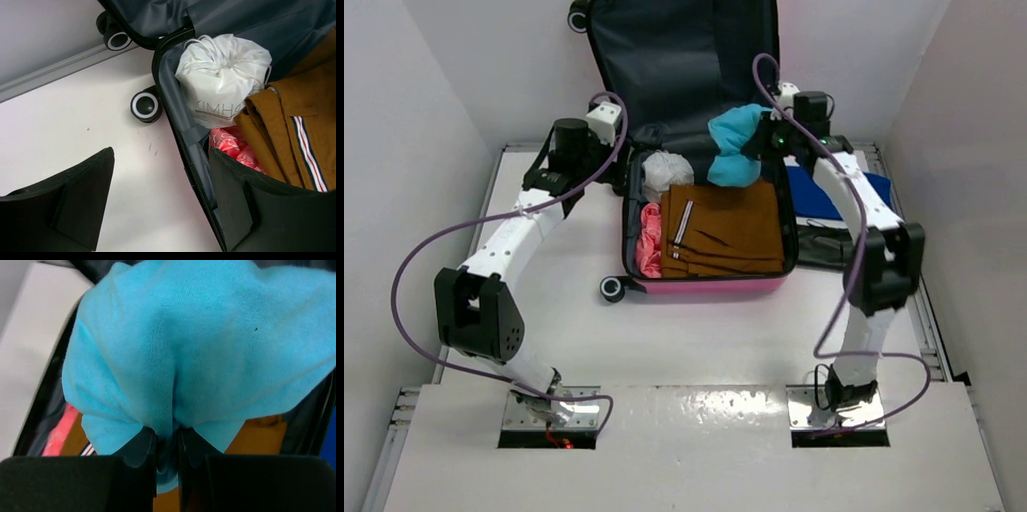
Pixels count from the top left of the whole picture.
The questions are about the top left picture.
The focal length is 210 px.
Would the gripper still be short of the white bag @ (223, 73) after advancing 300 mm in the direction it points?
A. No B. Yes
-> A.
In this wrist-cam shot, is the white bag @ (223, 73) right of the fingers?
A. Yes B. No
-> A.
